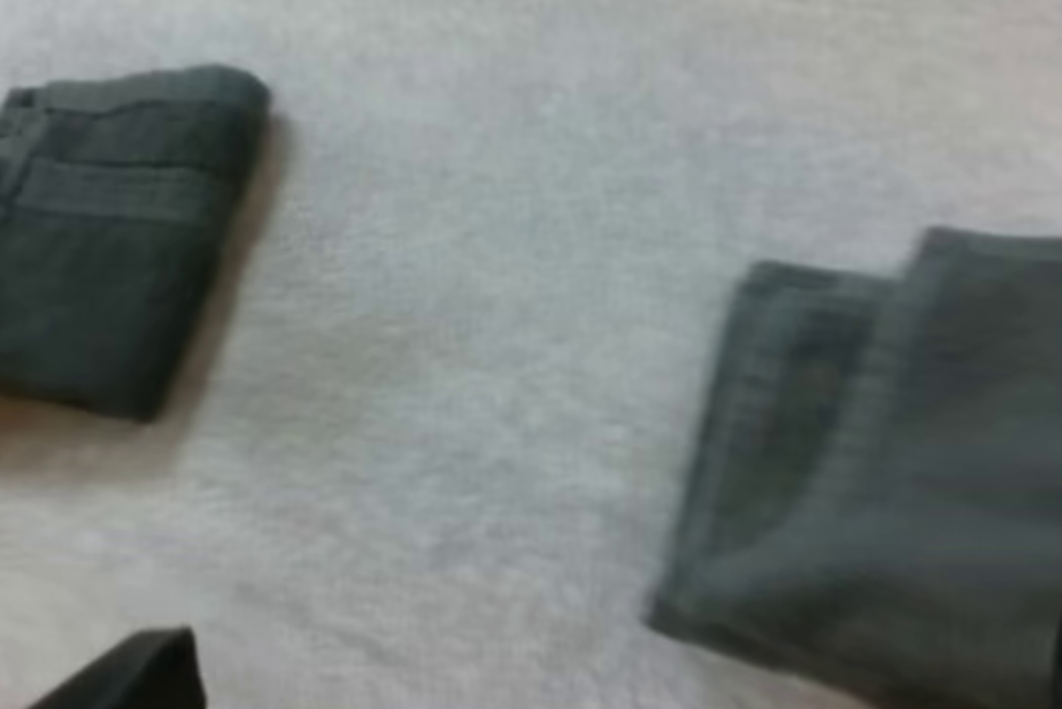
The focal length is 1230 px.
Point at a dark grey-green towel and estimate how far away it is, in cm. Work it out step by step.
Pixel: (83, 235)
Edge pixels: (14, 393), (138, 75)
Size in the image = √((138 - 14)² + (393 - 75)²) = 341 px
Real size ≈ 15.3 cm
Distance from the camera = focal length · real size / size in the image = 1230 · 15.3 / 341 = 55.2 cm
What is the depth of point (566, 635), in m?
0.43
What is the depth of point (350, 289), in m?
0.52
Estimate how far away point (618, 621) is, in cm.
43.0
